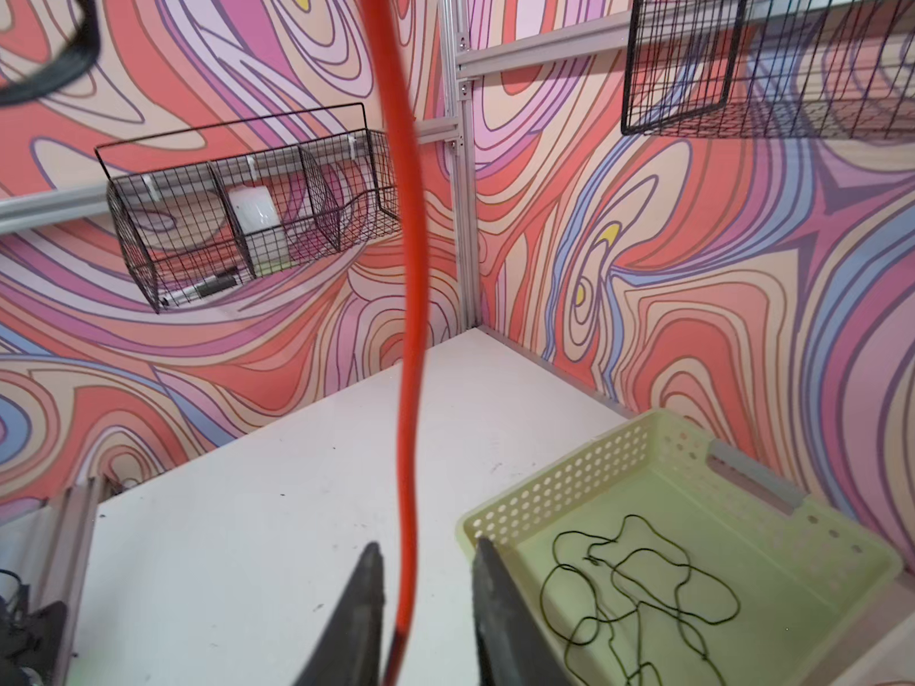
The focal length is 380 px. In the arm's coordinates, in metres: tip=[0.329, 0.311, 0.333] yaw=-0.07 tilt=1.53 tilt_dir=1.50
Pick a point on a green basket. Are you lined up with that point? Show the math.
Green basket: at (597, 475)
Going straight down, the gripper lands at: (418, 560)
Offset right in the image ≈ 0.179 m
Offset up in the image ≈ 0.260 m
Image right, in the arm's axes = (cos(yaw), sin(yaw)) = (cos(-0.07), sin(-0.07)) = (0.998, -0.070)
Image up, in the arm's axes = (-sin(yaw), cos(yaw)) = (0.070, 0.998)
Move = offset right · image right + offset up · image up = 0.179 · (0.998, -0.070) + 0.260 · (0.070, 0.998) = (0.197, 0.247) m
Goal = tip + move = (0.329, 0.311) + (0.197, 0.247) = (0.526, 0.558) m
Length of the move = √(0.197² + 0.247²) = 0.316 m
Lined up (within 0.02 m)? 0.316 ≥ 0.02, so no
